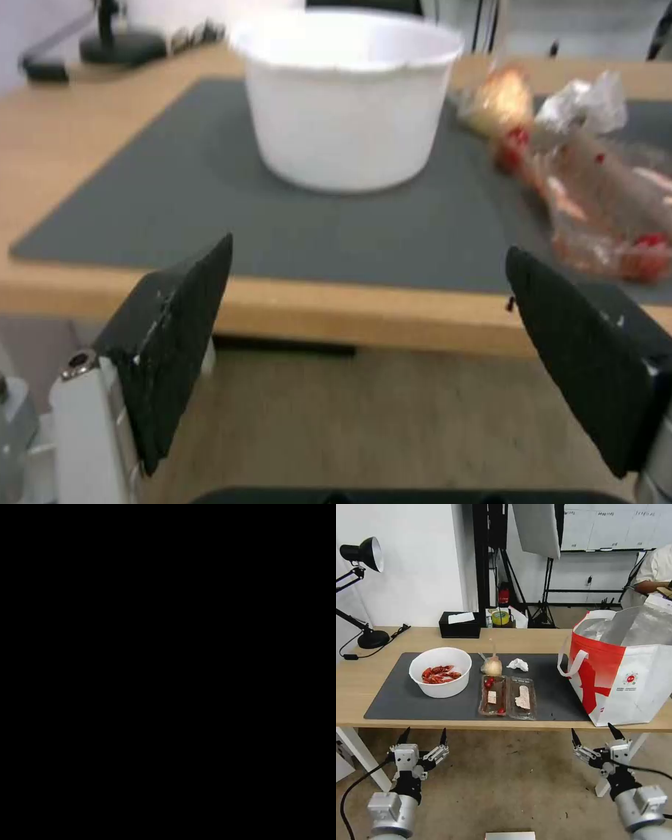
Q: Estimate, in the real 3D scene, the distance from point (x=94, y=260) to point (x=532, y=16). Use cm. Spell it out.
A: three hundred twenty centimetres
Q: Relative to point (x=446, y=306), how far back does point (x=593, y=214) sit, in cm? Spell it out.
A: six centimetres
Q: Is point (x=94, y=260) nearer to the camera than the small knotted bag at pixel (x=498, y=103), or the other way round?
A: point (x=94, y=260)
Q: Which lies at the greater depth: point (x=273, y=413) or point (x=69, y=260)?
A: point (x=273, y=413)
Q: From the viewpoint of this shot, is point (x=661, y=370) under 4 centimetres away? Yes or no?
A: no
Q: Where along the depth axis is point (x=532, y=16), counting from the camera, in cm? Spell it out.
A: two hundred sixty-six centimetres
